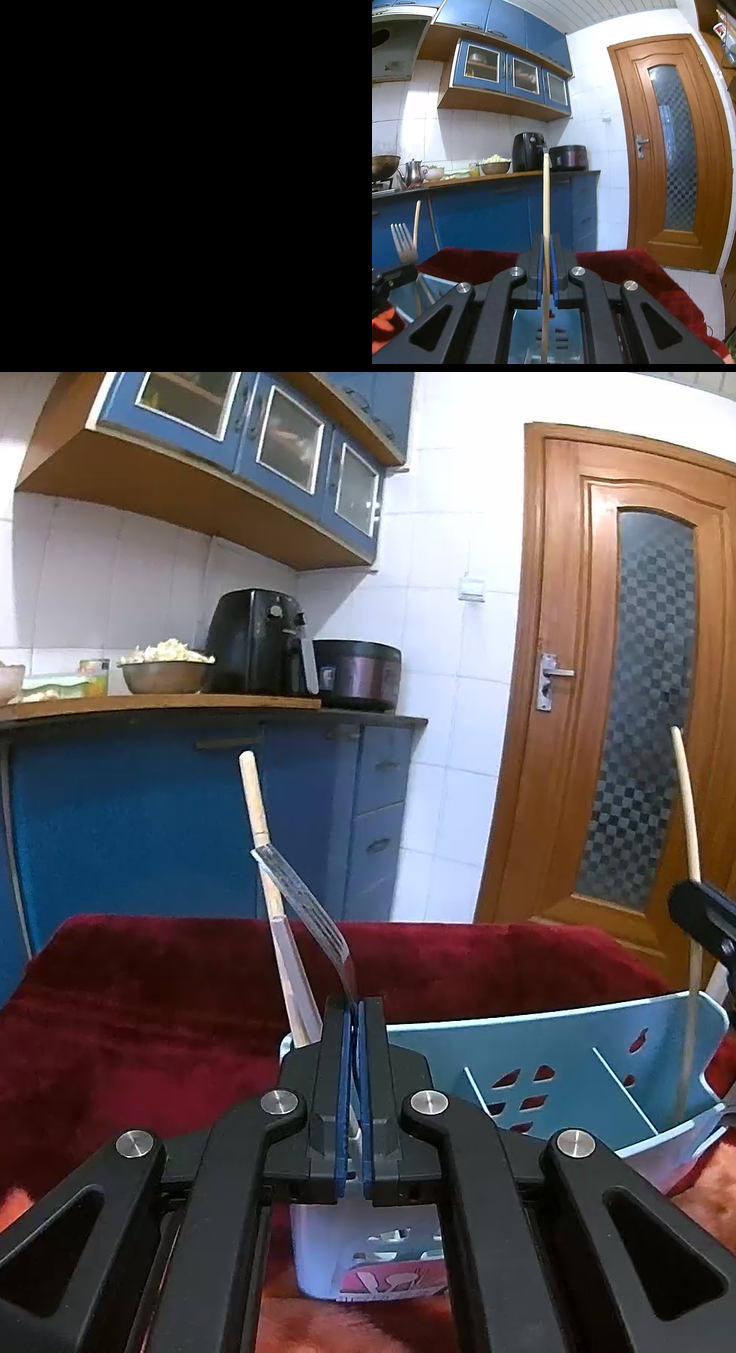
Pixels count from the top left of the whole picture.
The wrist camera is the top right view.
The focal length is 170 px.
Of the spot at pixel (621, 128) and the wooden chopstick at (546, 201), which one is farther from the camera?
The more distant is the spot at pixel (621, 128).
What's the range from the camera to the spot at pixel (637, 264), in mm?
The spot at pixel (637, 264) sits about 301 millimeters away.
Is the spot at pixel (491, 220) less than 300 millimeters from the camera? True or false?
False.
